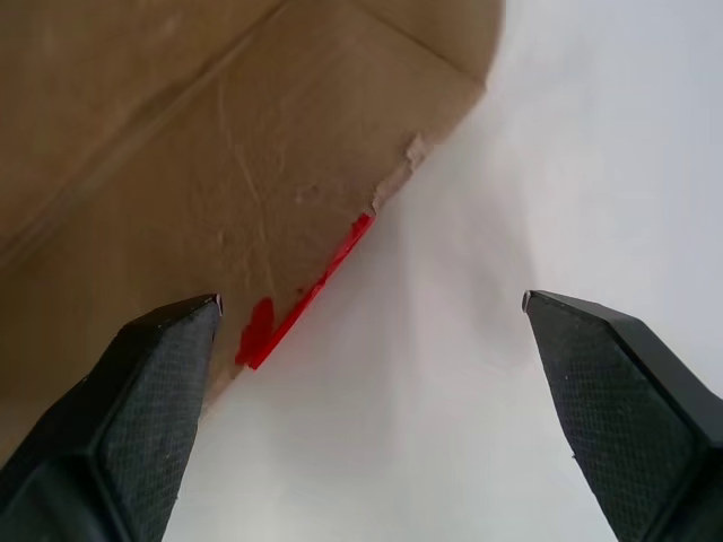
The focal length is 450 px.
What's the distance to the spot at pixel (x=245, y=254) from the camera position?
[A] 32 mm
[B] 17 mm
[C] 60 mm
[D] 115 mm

D

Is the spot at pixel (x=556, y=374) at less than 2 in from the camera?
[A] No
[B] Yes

A

